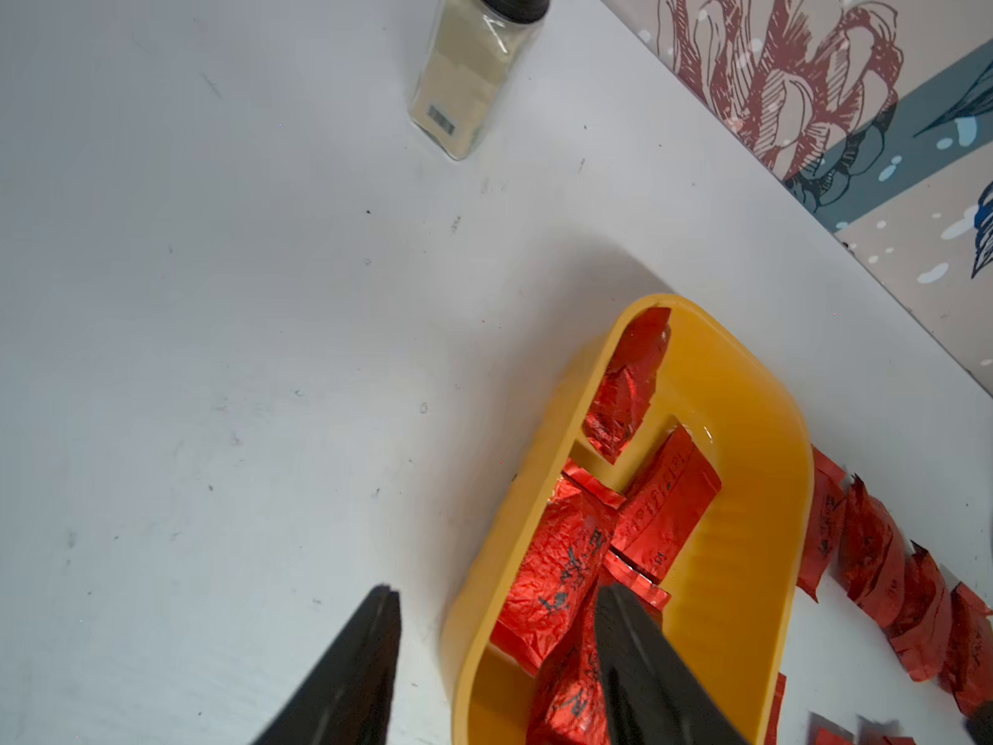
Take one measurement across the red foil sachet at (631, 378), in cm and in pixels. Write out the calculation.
Real size ≈ 8.5 cm
Opposite edges: (599, 452), (662, 308)
Apparent size = √((662 − 599)² + (452 − 308)²) = 157 px
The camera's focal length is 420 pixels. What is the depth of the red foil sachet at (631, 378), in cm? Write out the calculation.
Distance = focal length × real size ÷ apparent size = 420 × 8.5 ÷ 157 = 22.7 cm
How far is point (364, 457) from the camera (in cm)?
21.7
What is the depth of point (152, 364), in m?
0.189
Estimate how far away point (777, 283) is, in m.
0.381
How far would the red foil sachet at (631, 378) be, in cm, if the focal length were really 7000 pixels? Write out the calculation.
Distance = focal length × real size ÷ apparent size = 7000 × 8.5 ÷ 157 = 379.0 cm
